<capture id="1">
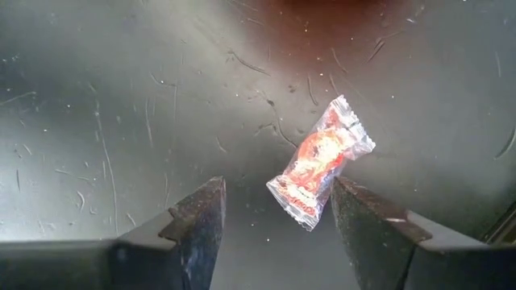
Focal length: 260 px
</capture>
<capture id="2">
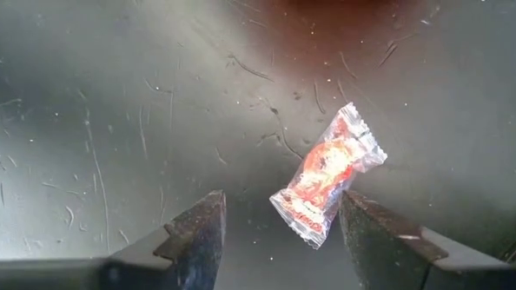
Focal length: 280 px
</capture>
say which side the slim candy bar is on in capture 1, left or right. right
